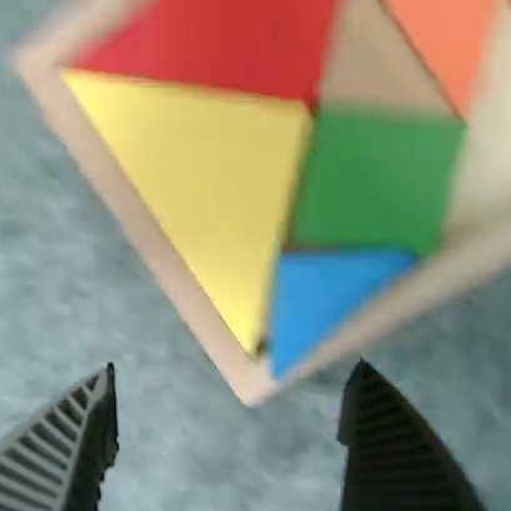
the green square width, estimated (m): 0.036
